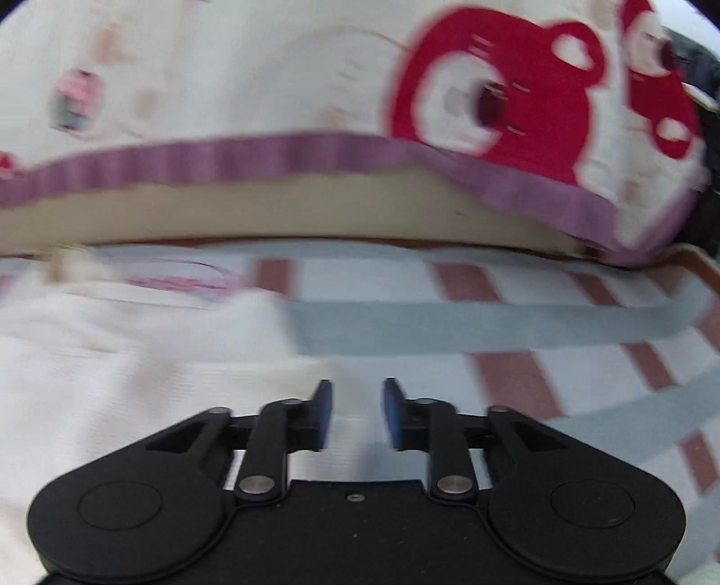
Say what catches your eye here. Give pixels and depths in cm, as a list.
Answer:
- purple frill [252, 158]: 27.9 cm

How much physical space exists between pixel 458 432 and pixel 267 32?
1.052 ft

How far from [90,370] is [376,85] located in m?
0.333

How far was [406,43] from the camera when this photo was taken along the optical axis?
225mm

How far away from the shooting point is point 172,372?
0.633 ft

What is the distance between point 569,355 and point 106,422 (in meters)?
0.372

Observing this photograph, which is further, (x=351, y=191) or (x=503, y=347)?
(x=351, y=191)

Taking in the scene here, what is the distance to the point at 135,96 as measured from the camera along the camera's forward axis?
22.5 centimetres

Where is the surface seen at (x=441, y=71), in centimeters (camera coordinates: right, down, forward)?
(7.9, -21.7, 23.6)

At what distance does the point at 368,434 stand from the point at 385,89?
28.5cm

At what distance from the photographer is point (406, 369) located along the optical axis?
0.238 metres

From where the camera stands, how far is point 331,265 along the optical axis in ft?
1.071

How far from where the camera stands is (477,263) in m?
0.359

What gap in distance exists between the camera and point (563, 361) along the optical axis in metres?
0.255

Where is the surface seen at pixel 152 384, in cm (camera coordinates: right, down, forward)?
(-13.1, 4.7, 18.6)

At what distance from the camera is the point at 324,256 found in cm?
33.6

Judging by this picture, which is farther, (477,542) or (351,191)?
(351,191)

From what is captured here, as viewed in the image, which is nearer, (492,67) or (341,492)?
(341,492)
